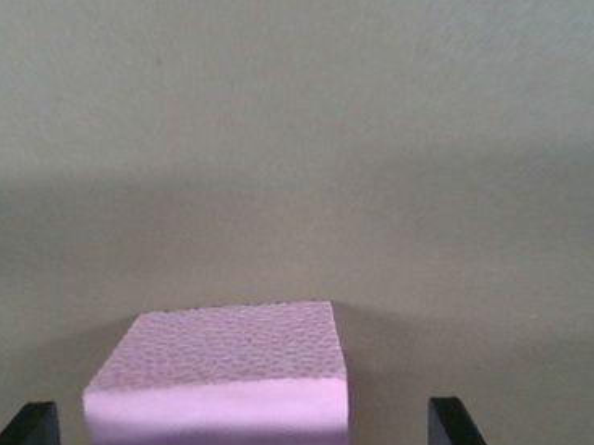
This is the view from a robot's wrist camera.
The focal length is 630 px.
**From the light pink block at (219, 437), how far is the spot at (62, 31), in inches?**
About 4.9 in.

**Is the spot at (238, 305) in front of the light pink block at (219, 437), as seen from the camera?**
No.

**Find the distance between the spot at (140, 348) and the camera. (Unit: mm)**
About 165 mm.

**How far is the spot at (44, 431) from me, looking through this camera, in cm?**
About 14.2 cm.

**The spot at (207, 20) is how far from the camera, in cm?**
About 18.2 cm.

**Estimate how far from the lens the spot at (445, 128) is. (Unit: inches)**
About 7.5 in.

